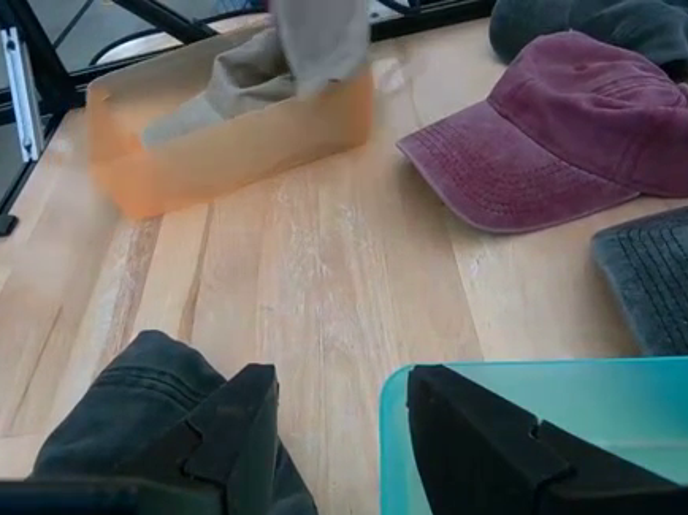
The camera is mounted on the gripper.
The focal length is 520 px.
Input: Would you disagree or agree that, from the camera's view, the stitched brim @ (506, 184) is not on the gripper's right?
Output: Disagree
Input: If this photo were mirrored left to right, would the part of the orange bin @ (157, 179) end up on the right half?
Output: Yes
